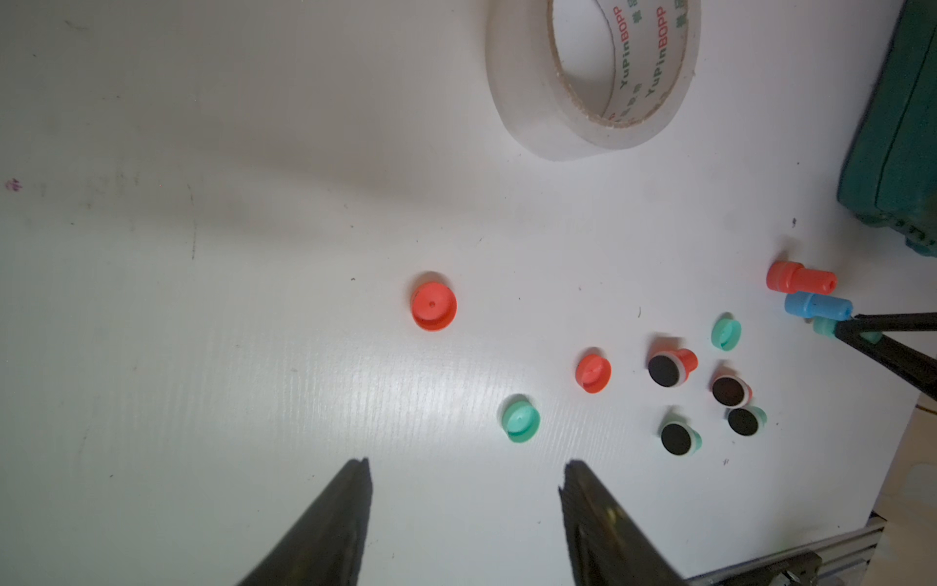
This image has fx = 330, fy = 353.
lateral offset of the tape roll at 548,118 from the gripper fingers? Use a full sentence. With respect to the gripper tips, the lateral displacement of the tape roll at 548,118 is 3.8cm to the right.
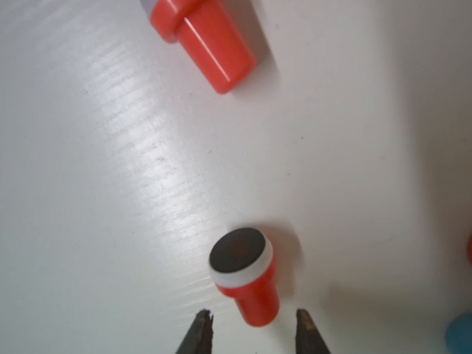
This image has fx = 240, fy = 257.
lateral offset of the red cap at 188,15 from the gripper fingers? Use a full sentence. With respect to the gripper tips, the lateral displacement of the red cap at 188,15 is 2.1cm to the left.
